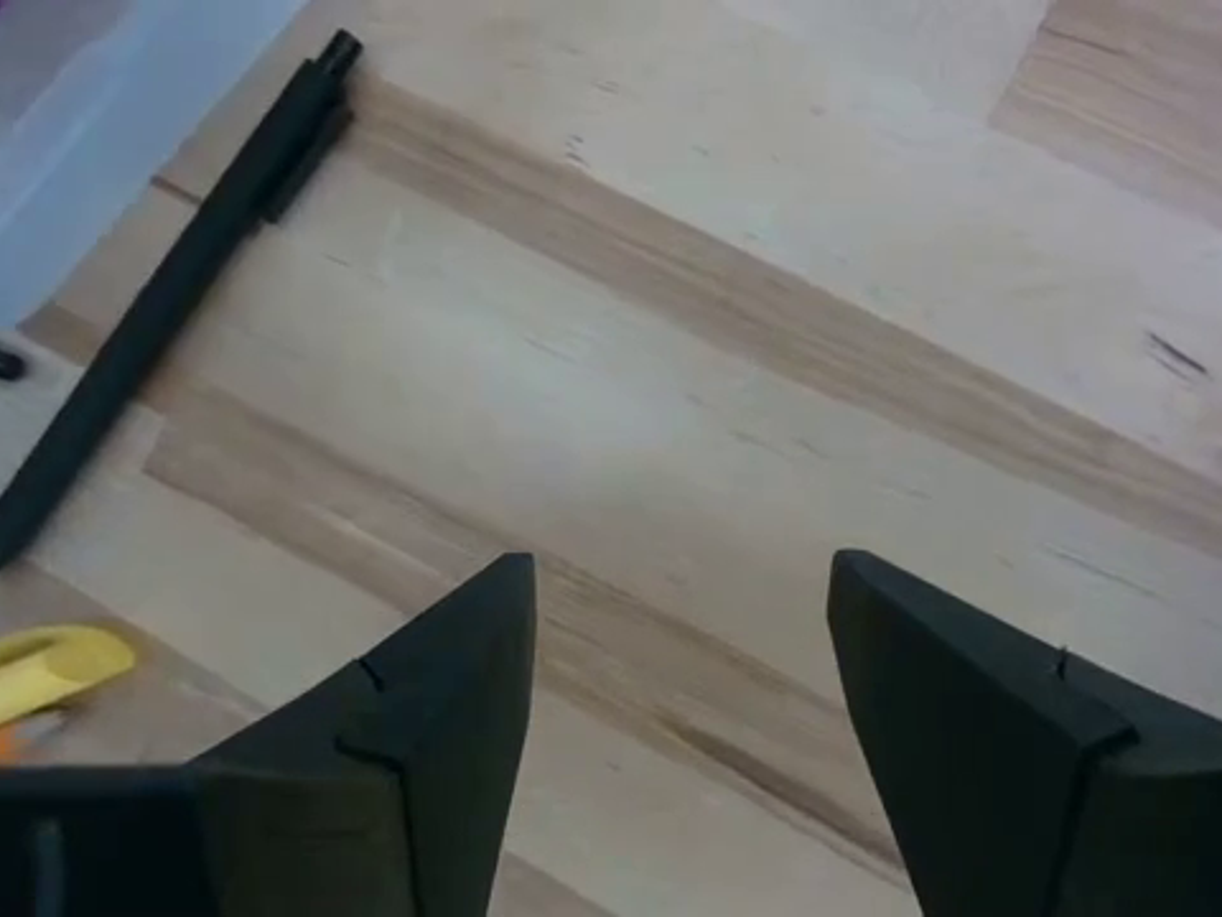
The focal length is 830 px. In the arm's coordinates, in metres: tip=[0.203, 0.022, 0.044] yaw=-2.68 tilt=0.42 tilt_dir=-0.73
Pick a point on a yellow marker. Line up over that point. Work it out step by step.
Yellow marker: pixel (42, 663)
Spot straight below the gripper: (725, 559)
Gap right in the image ≈ -0.142 m
Gap up in the image ≈ -0.023 m
Image right, in the arm's axes = (cos(yaw), sin(yaw)) = (cos(-2.68), sin(-2.68)) = (-0.895, -0.445)
Image up, in the arm's axes = (-sin(yaw), cos(yaw)) = (0.445, -0.895)
Move = gap right × image right + gap up × image up = -0.142 × (-0.895, -0.445) + (-0.023) × (0.445, -0.895) = (0.117, 0.084) m
Target = tip + move = (0.203, 0.022) + (0.117, 0.084) = (0.320, 0.106) m
Length of the move = √(0.117² + 0.084²) = 0.144 m
Lined up before moving (within 0.02 m)? 0.144 ≥ 0.02, so no
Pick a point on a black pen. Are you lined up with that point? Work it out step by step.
Black pen: pixel (301, 128)
Spot straight below the gripper: (725, 559)
Gap right in the image ≈ -0.089 m
Gap up in the image ≈ 0.091 m
Image right, in the arm's axes = (cos(yaw), sin(yaw)) = (cos(-2.68), sin(-2.68)) = (-0.895, -0.445)
Image up, in the arm's axes = (-sin(yaw), cos(yaw)) = (0.445, -0.895)
Move = gap right × image right + gap up × image up = -0.089 × (-0.895, -0.445) + 0.091 × (0.445, -0.895) = (0.120, -0.042) m
Target = tip + move = (0.203, 0.022) + (0.120, -0.042) = (0.323, -0.020) m
Length of the move = √(0.120² + (-0.042)²) = 0.127 m
Lined up (within 0.02 m)? 0.127 ≥ 0.02, so no
